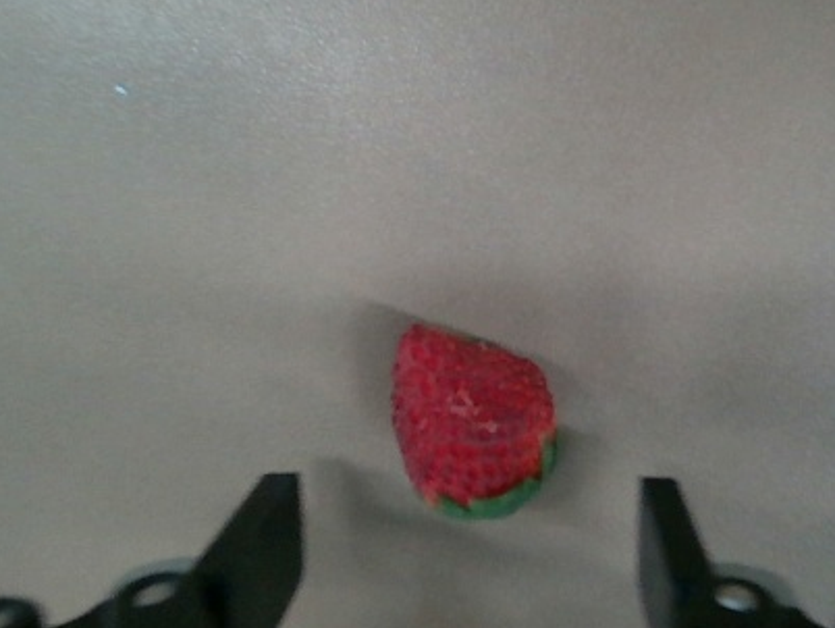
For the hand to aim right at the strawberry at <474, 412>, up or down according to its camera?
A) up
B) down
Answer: A) up
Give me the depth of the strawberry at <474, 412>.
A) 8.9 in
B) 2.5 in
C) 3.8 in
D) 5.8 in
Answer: D) 5.8 in
